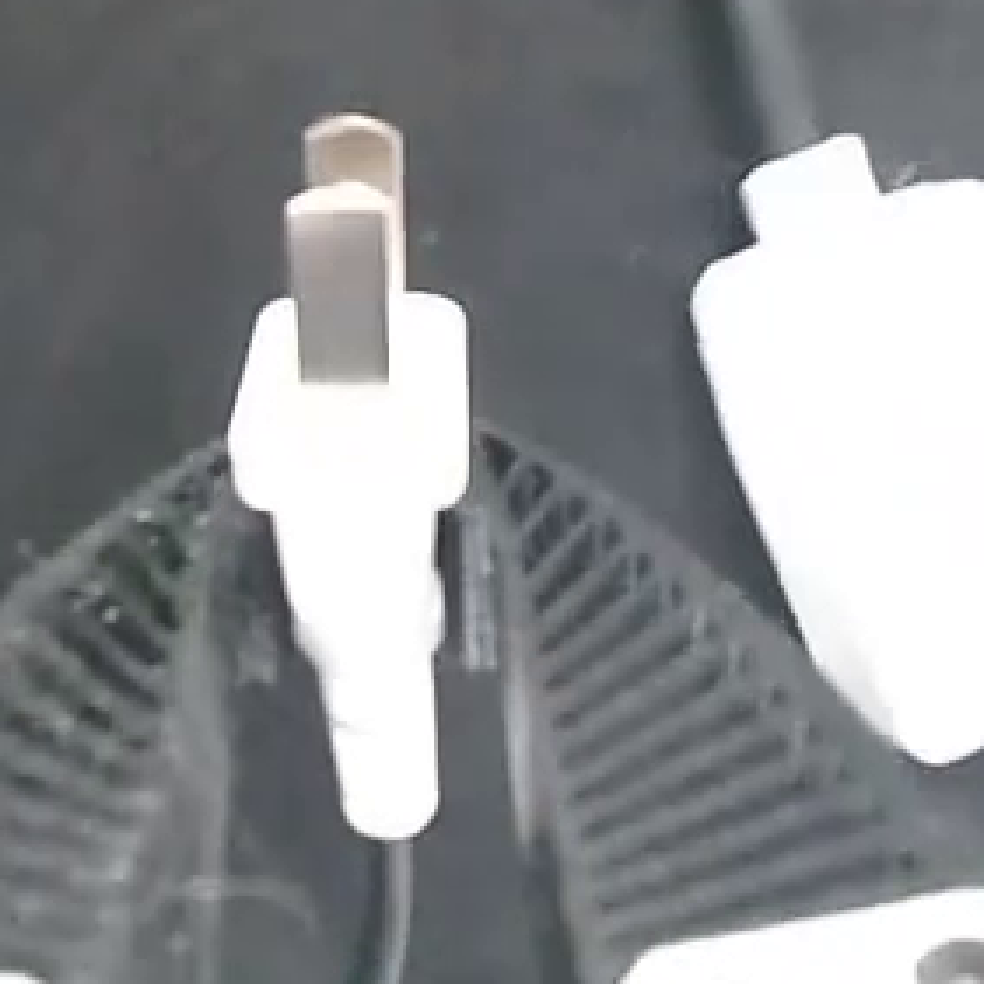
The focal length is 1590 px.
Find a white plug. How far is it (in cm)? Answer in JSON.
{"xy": [348, 428], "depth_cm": 10.8}
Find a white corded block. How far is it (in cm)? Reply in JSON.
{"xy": [915, 446], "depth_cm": 14.5}
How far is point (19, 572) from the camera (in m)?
0.15
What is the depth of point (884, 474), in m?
0.14
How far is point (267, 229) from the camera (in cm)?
15.6
